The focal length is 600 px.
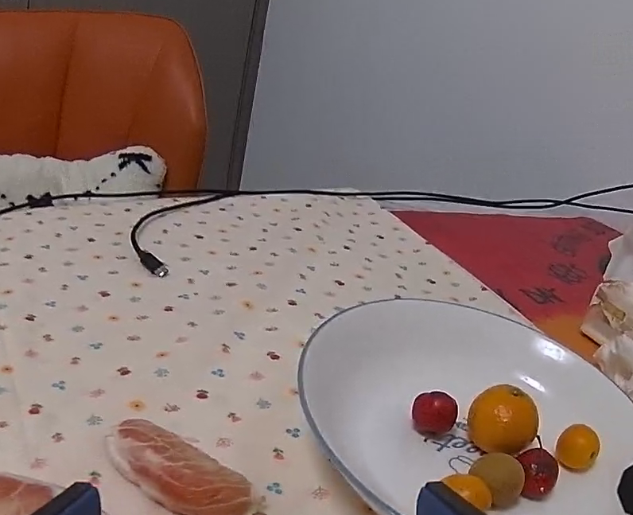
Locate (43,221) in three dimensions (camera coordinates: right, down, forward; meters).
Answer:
(-0.225, -0.036, 0.458)

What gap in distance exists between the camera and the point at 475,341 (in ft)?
1.168

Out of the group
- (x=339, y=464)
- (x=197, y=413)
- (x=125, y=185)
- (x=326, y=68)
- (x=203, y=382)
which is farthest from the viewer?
(x=326, y=68)

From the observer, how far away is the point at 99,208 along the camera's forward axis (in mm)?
500

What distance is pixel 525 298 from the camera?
0.511 m

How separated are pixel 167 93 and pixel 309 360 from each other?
63.8 centimetres

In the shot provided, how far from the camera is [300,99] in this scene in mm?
1611

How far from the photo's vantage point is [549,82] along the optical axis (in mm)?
961

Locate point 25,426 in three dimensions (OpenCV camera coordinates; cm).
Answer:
(-13.7, 7.6, 24.7)

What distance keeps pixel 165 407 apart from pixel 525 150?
909 millimetres

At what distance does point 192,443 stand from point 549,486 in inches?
7.00

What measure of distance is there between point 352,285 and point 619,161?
0.642 metres

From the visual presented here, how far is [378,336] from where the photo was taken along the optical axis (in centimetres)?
33.5

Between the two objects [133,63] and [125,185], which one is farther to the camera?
[133,63]

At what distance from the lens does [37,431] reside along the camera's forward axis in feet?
0.809

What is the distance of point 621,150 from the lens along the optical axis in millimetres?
855

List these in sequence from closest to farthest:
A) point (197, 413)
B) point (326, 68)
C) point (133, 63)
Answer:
point (197, 413)
point (133, 63)
point (326, 68)

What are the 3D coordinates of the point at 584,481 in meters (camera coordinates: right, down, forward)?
(0.147, 0.114, 0.280)

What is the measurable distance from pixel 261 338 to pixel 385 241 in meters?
0.224

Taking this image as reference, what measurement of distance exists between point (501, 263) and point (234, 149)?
1442mm

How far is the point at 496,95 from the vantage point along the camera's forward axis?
1.063 meters

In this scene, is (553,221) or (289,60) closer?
(553,221)

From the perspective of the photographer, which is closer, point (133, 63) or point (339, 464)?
point (339, 464)
